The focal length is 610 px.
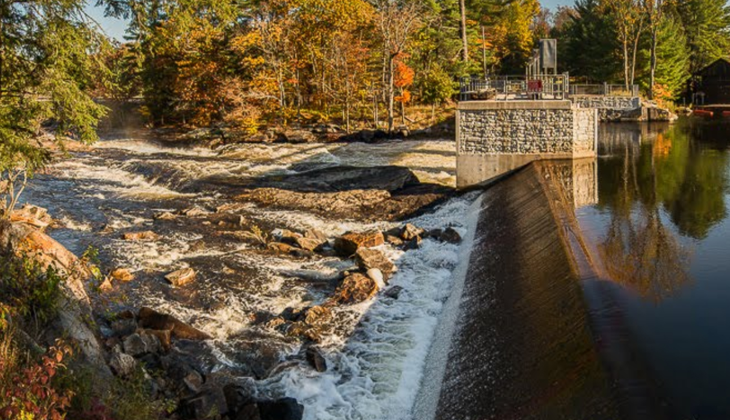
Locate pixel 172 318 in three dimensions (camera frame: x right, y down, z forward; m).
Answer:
(-4.01, 2.25, 12.71)

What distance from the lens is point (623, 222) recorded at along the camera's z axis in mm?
16250

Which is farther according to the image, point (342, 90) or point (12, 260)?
point (342, 90)

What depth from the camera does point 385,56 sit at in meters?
47.5

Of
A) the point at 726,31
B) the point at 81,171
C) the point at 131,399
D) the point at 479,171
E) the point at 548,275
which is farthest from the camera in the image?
the point at 726,31

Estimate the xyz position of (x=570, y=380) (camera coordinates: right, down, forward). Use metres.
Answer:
(2.64, 2.18, 7.85)

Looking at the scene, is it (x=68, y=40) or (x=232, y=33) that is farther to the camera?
(x=232, y=33)

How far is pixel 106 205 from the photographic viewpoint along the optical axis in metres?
24.8

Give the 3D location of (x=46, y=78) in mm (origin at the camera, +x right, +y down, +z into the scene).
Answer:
(-5938, -2456, 11398)

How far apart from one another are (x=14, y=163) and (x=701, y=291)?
13050 mm

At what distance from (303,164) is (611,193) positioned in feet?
60.0

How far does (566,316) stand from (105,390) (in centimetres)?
682

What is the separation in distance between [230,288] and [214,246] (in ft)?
12.2

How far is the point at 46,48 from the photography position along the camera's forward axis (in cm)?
1107

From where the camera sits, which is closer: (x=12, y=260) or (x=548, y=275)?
(x=12, y=260)

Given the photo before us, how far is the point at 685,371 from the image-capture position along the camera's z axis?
7961 millimetres

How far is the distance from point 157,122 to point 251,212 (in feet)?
137

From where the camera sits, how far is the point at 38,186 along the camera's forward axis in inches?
1141

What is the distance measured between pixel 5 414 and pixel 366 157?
100 ft

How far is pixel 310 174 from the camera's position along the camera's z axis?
3086 centimetres

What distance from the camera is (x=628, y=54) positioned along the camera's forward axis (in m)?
61.0

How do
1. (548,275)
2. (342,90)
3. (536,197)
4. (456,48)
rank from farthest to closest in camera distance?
(456,48) → (342,90) → (536,197) → (548,275)

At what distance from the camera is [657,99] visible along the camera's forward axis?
5694 centimetres
